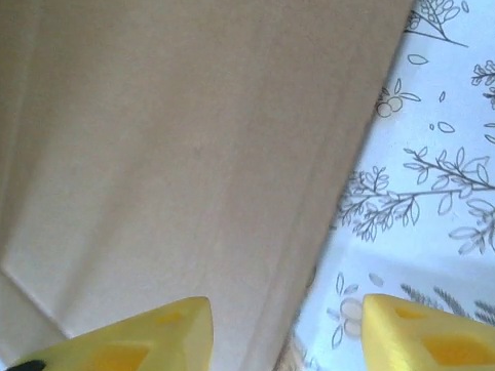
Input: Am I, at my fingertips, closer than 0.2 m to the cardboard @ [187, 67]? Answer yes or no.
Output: yes
